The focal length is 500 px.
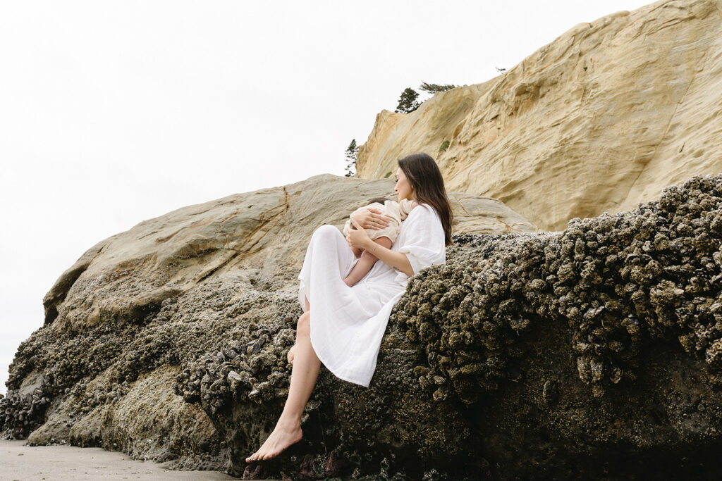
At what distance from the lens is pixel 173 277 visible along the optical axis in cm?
786

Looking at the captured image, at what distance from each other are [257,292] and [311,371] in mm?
3380

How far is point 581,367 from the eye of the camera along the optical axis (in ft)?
7.61

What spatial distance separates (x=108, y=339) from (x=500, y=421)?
18.7 feet

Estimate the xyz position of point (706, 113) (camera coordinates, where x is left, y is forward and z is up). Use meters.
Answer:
(-6.67, 9.66, 2.45)

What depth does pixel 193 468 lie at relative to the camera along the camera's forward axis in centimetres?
385

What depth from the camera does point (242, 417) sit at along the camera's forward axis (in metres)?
3.40

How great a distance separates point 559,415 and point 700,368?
0.66 meters

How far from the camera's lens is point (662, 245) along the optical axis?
224cm

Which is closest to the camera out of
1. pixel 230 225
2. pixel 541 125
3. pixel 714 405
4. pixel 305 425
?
pixel 714 405

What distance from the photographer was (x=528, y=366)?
2584 millimetres

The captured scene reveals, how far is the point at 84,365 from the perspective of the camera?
6562 mm

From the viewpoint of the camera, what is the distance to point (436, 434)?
2.73 meters

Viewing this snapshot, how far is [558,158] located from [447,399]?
10.5 metres

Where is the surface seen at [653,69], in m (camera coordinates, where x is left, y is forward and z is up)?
(-6.70, 11.49, 3.93)

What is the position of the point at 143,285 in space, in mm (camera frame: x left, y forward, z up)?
(3290, 7582, -682)

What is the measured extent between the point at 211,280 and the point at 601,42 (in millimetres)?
11746

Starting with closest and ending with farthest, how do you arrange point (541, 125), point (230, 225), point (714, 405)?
1. point (714, 405)
2. point (230, 225)
3. point (541, 125)

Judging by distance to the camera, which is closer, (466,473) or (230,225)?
(466,473)

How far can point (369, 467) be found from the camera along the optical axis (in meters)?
2.96

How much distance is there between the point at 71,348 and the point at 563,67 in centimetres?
1317

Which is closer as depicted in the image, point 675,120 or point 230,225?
point 230,225

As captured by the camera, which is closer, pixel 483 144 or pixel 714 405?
pixel 714 405
